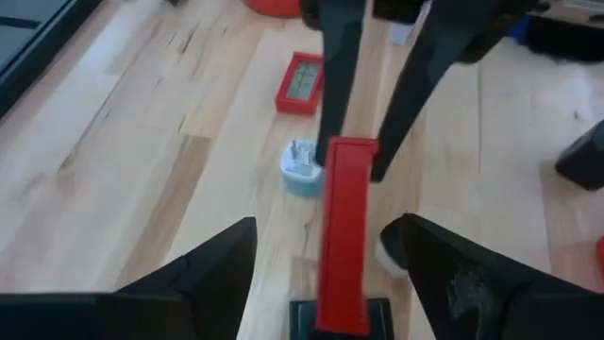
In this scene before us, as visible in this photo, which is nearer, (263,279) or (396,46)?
(263,279)

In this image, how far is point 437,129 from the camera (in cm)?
25.9

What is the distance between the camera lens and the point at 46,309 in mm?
34

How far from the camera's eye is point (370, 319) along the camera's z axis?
18.2 cm

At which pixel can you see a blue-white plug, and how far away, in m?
(301, 170), 0.211 m

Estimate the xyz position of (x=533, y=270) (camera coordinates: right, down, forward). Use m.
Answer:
(0.050, 0.021, 0.066)

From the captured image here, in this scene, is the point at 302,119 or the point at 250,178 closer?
the point at 250,178

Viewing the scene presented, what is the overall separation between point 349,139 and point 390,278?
142 millimetres

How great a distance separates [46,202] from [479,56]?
1.064 ft

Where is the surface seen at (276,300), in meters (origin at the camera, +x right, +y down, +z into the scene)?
(-0.018, 0.086, 0.206)

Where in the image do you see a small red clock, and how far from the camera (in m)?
[302, 80], 0.280 m

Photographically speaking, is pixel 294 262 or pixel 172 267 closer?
pixel 172 267

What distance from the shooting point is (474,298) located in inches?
2.67

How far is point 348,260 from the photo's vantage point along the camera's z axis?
9.6 cm

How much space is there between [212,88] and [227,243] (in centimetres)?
25.1

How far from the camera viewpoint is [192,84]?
30.5 cm

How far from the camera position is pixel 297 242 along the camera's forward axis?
22.3 cm

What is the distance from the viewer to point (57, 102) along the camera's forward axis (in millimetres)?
307

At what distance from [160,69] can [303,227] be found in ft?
0.753
